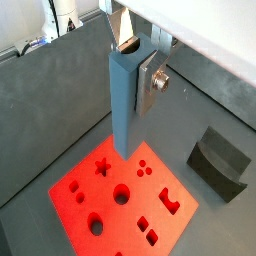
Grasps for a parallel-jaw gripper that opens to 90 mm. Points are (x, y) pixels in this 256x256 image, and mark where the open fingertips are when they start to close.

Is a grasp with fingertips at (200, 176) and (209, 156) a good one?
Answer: Yes

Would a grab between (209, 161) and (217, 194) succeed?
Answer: Yes

